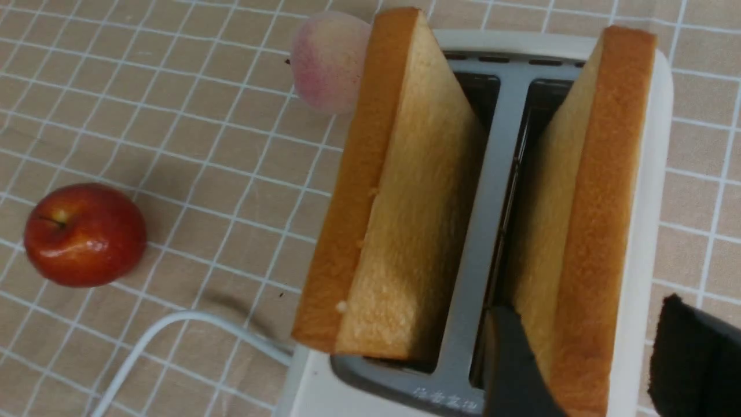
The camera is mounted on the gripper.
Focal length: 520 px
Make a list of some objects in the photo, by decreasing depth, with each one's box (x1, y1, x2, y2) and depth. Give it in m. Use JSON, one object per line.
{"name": "pink peach", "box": [290, 11, 371, 114], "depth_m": 0.378}
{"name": "red apple", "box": [24, 183, 146, 287], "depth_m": 0.372}
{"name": "white toaster", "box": [274, 30, 673, 417], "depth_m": 0.193}
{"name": "bread slice", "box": [292, 8, 486, 360], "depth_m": 0.168}
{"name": "bread slice", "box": [506, 27, 656, 417], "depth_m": 0.144}

